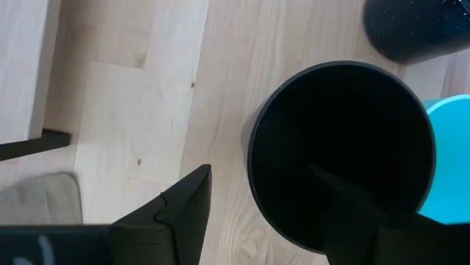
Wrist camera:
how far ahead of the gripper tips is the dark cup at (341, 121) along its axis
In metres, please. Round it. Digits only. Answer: 0.04
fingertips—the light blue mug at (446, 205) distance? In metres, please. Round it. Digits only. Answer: 0.14
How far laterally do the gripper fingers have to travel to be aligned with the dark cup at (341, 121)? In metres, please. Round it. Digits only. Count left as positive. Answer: -0.05
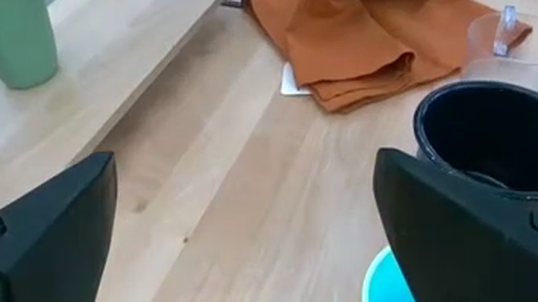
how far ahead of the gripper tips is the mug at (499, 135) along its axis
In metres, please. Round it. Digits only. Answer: 0.23
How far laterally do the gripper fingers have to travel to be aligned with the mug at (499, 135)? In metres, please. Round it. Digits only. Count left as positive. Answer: -0.21
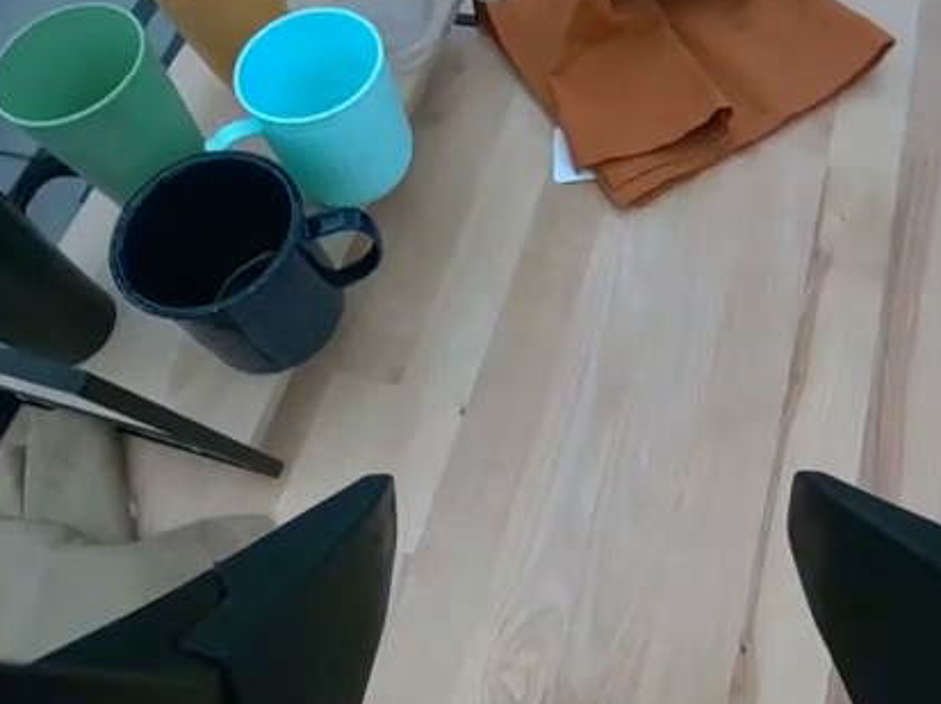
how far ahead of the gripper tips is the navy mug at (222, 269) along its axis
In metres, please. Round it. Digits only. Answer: 0.35
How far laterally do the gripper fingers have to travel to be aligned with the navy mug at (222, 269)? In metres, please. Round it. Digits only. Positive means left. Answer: 0.20
